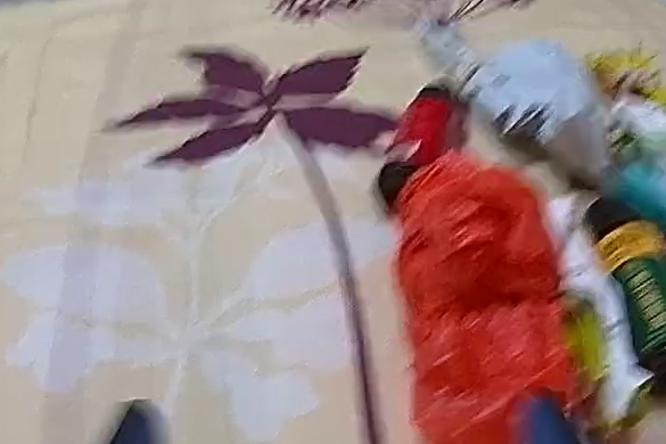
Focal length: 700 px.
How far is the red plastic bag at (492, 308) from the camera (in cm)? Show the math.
Actual span ≈ 4.0 cm
Endpoints: (407, 319), (561, 300)
Span in the image = √((561 - 407)² + (319 - 300)²) = 155 px
Distance from the camera = focal length × actual span / span in the image = 700 × 4.0 / 155 = 18.1 cm
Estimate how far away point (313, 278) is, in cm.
21.9
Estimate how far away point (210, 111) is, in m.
0.301
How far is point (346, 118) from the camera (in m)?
0.296
